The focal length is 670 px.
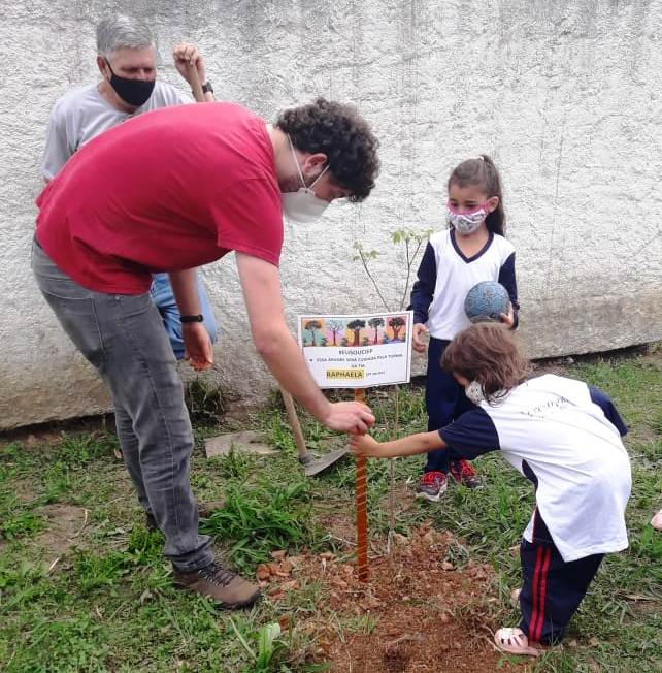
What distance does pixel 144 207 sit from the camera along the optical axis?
2.06 meters

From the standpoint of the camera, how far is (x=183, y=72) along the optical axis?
3117 millimetres

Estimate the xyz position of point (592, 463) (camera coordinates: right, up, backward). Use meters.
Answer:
(0.82, -0.40, -2.10)

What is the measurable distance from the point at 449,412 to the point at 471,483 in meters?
0.44

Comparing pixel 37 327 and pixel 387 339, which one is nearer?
pixel 387 339

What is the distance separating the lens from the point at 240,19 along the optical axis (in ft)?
11.9

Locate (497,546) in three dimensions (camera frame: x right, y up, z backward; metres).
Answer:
(0.72, -0.91, -2.89)

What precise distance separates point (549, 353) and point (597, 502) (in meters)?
2.90

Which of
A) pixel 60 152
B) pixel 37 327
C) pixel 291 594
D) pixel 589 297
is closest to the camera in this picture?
pixel 291 594

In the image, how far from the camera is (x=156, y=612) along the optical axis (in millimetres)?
2539

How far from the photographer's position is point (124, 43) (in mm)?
2855

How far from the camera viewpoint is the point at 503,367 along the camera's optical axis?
219cm

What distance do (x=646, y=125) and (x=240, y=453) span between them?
353 cm

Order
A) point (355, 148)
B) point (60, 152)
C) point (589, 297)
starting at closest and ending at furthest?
1. point (355, 148)
2. point (60, 152)
3. point (589, 297)

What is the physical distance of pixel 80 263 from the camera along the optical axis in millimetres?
2162

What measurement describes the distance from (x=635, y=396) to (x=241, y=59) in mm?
3295

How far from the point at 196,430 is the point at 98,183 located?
219cm

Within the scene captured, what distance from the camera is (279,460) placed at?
363cm

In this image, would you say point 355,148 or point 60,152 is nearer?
point 355,148

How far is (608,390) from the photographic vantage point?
456 centimetres

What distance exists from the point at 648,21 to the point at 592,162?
0.97m

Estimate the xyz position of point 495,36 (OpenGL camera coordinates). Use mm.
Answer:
(1018, 1855, -4129)

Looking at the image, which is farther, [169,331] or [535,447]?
[169,331]
